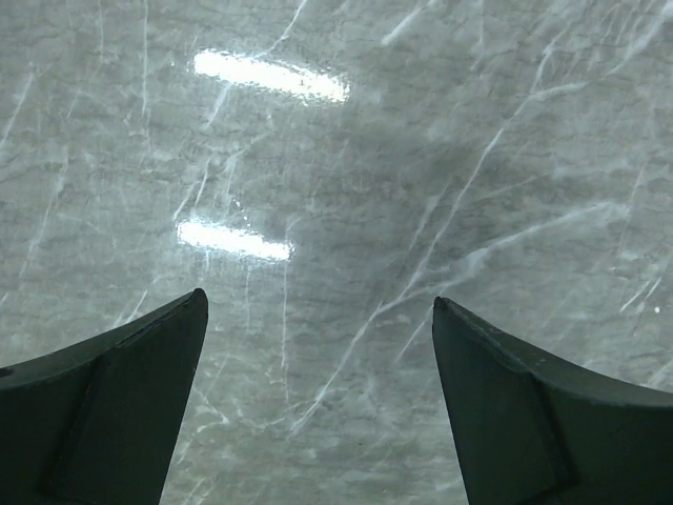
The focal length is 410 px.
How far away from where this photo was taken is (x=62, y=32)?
0.210 metres

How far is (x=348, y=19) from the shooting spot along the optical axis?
208 mm

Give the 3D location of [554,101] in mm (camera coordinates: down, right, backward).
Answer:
(-82, 118, -218)

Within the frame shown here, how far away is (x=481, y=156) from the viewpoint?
0.743 ft

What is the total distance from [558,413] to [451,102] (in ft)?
0.619

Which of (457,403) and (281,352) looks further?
(281,352)

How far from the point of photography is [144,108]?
0.220 metres

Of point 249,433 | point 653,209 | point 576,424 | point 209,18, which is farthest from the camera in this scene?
point 249,433

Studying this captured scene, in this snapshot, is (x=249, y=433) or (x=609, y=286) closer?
(x=609, y=286)

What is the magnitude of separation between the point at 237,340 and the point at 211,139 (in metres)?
0.122

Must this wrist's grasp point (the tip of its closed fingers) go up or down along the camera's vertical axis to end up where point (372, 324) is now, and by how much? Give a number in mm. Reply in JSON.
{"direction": "down", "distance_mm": 25}

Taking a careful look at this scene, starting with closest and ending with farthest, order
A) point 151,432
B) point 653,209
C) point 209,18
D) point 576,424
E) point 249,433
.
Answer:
1. point 576,424
2. point 151,432
3. point 209,18
4. point 653,209
5. point 249,433

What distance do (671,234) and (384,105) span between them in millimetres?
185

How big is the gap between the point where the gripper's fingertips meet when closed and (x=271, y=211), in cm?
10.1

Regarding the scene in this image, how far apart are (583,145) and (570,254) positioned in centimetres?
6.2

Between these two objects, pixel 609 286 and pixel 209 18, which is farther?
pixel 609 286

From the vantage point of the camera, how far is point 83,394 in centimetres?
7.8

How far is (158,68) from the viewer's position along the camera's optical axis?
0.704 ft

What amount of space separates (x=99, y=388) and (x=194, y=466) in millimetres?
246

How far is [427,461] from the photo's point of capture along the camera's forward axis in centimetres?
28.7

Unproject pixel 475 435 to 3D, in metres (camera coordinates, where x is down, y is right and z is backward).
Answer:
(0.046, 0.036, -0.104)

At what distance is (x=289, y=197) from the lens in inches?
9.20

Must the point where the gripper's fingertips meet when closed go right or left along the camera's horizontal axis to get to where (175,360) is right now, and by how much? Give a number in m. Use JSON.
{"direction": "left", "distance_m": 0.041}

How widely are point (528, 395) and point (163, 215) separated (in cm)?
21.6

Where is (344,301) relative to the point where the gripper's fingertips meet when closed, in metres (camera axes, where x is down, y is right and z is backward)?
(0.011, 0.012, -0.102)

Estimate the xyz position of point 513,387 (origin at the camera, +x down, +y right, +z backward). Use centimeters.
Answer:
(2.7, 3.6, -8.2)

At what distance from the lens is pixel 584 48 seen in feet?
0.691
